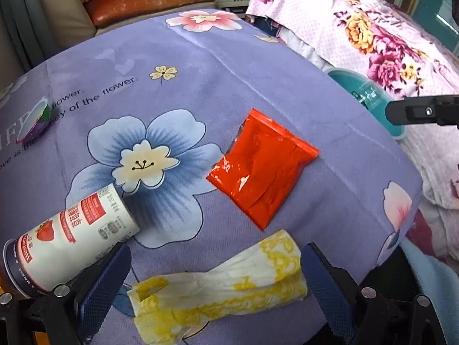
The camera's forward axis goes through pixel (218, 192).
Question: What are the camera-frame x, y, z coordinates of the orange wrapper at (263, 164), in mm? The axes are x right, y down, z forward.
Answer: (44, -18, 192)

